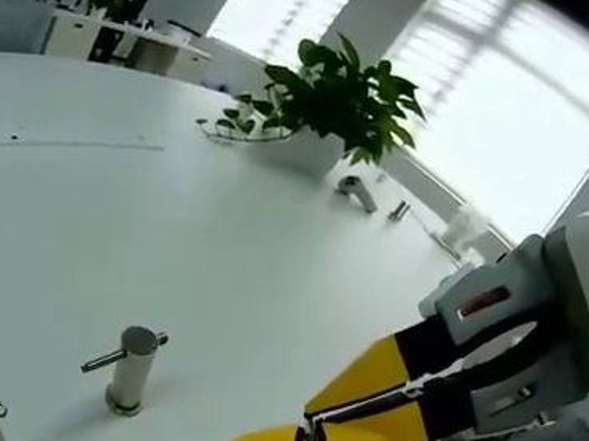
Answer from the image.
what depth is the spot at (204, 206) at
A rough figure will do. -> 17 inches
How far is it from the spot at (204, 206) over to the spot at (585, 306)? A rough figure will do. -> 17 inches
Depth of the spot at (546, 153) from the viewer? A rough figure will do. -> 72 inches
